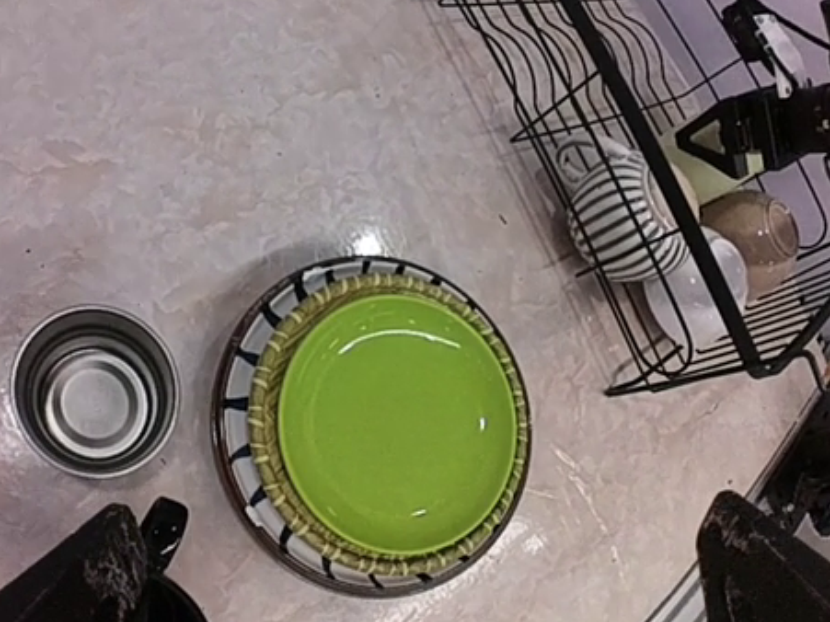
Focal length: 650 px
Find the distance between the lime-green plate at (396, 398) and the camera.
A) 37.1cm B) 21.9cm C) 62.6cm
A) 37.1cm
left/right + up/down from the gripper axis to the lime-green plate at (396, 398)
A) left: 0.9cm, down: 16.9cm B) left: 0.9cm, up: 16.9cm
A) left: 0.9cm, down: 16.9cm
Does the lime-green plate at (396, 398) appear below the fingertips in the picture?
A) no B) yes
A) no
